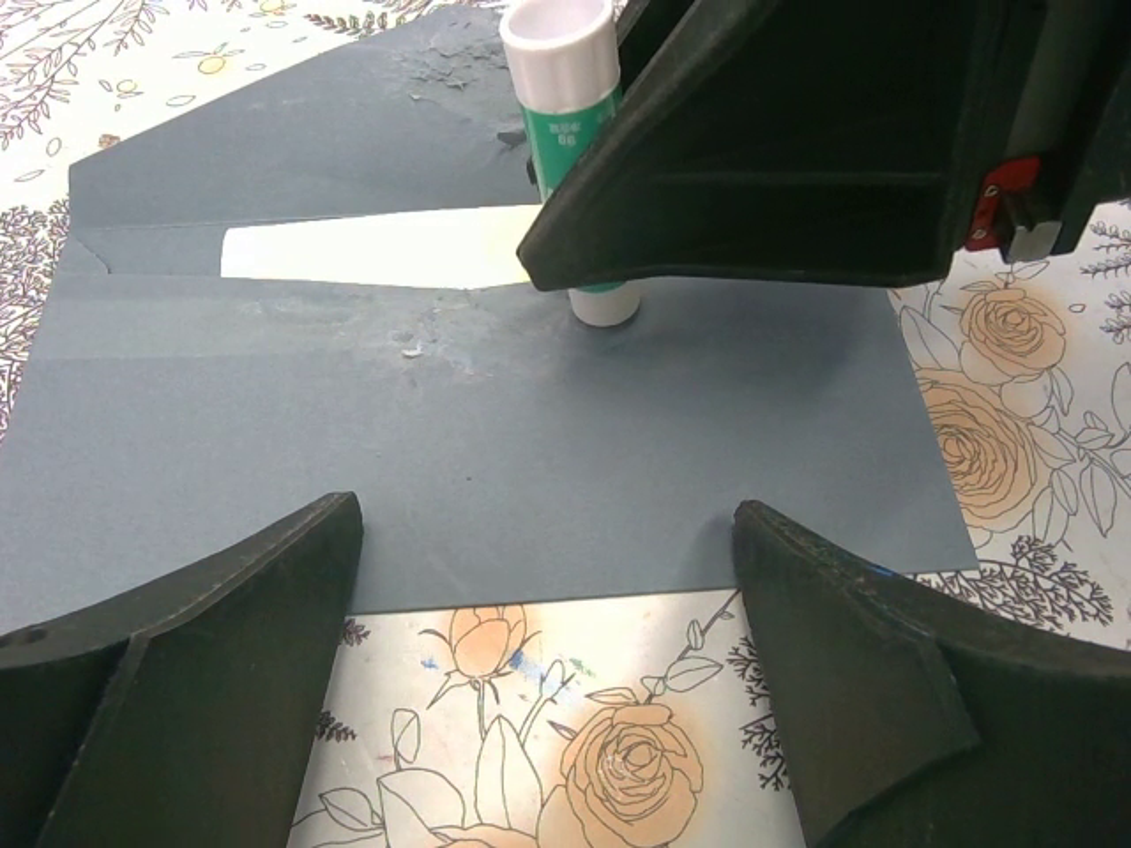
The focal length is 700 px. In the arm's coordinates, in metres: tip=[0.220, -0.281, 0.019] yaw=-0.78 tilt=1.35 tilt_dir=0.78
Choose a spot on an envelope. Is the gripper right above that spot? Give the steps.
Envelope: at (527, 454)
Where the gripper would land: (544, 522)
Error right in the image: about -0.004 m
Error up in the image: about 0.016 m
Image right, in the arm's axes = (cos(yaw), sin(yaw)) = (cos(-0.78), sin(-0.78)) = (0.711, -0.703)
Image up, in the arm's axes = (-sin(yaw), cos(yaw)) = (0.703, 0.711)
Move = error right * image right + error up * image up = -0.004 * (0.711, -0.703) + 0.016 * (0.703, 0.711) = (0.008, 0.014) m
Target = tip + move = (0.220, -0.281) + (0.008, 0.014) = (0.228, -0.267) m
Length of the move = sqrt(0.008^2 + 0.014^2) = 0.016 m
Lined up (within 0.02 m)? 0.016 < 0.02, so yes
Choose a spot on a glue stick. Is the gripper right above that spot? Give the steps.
Glue stick: at (559, 43)
Where the gripper would land: (544, 522)
Error right in the image: about 0.000 m
Error up in the image: about 0.055 m
Image right, in the arm's axes = (cos(yaw), sin(yaw)) = (cos(-0.78), sin(-0.78)) = (0.711, -0.703)
Image up, in the arm's axes = (-sin(yaw), cos(yaw)) = (0.703, 0.711)
Move = error right * image right + error up * image up = 0.000 * (0.711, -0.703) + 0.055 * (0.703, 0.711) = (0.039, 0.039) m
Target = tip + move = (0.220, -0.281) + (0.039, 0.039) = (0.259, -0.242) m
Length of the move = sqrt(0.039^2 + 0.039^2) = 0.055 m
Lined up (within 0.02 m)? 0.055 >= 0.02, so no
